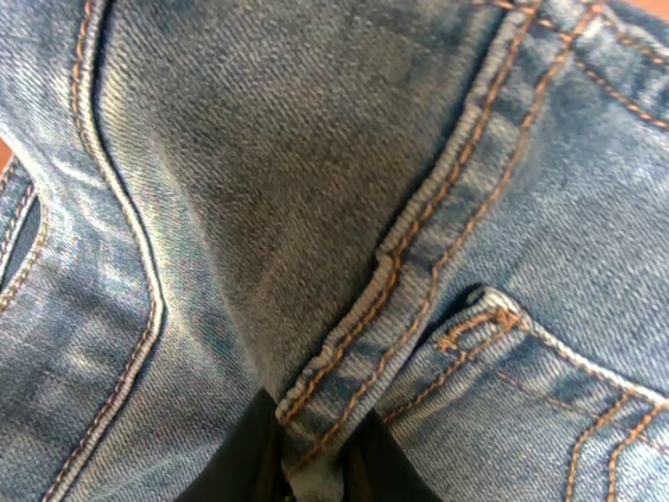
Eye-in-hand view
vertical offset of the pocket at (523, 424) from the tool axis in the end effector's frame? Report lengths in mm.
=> 23 down
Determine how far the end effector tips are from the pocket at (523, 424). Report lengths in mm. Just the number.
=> 65
